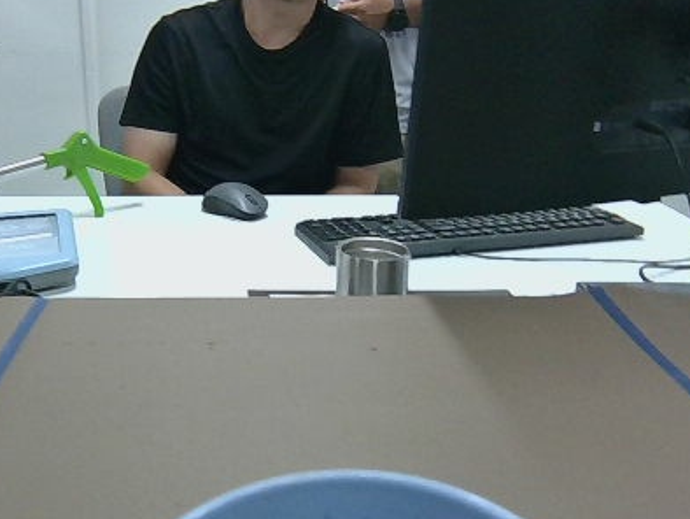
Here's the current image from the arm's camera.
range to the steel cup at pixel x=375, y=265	62.4 cm
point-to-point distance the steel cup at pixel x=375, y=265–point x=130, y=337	20.3 cm
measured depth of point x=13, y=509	33.8 cm
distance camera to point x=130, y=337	51.0 cm
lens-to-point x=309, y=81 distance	143.6 cm
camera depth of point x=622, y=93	70.9 cm
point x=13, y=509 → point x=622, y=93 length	58.3 cm
